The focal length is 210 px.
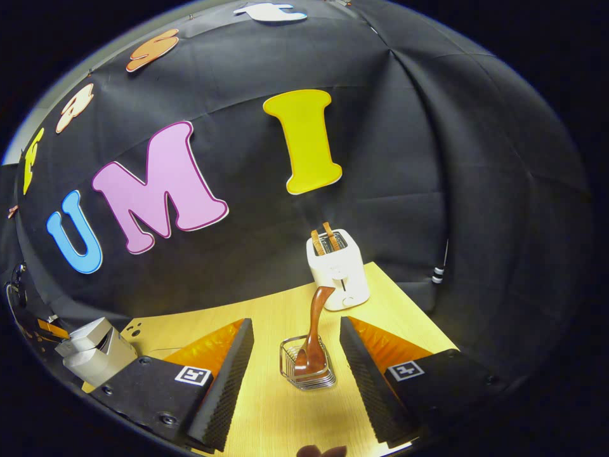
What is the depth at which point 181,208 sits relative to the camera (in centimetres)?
43.2

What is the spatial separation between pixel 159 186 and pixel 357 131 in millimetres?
531

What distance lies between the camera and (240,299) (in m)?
0.619

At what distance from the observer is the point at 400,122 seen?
1.506 ft

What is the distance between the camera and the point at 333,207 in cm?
58.0

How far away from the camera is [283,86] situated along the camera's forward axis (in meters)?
0.384

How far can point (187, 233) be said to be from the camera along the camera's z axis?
0.469 m

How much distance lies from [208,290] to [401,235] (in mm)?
651

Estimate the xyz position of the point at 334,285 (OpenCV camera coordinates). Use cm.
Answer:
(7.0, 14.6, 43.9)

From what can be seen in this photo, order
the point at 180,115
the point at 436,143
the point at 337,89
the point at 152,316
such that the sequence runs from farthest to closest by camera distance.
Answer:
1. the point at 152,316
2. the point at 436,143
3. the point at 337,89
4. the point at 180,115

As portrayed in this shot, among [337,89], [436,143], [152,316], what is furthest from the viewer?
[152,316]

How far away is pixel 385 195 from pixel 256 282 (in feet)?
1.607

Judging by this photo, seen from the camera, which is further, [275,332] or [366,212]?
[366,212]

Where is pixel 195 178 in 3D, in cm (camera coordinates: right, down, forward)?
(-25.2, -13.7, 41.6)

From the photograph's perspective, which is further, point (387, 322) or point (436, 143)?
point (436, 143)

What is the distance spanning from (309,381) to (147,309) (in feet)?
2.402

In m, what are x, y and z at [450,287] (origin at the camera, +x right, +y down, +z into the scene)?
(0.496, 0.214, 0.526)

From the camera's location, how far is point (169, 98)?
0.324 meters

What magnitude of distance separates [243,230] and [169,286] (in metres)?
0.350

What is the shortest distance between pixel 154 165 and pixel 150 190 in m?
0.071

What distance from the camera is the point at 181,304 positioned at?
59.0 centimetres

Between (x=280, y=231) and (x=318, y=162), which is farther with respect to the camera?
(x=280, y=231)

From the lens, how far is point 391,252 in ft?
2.044
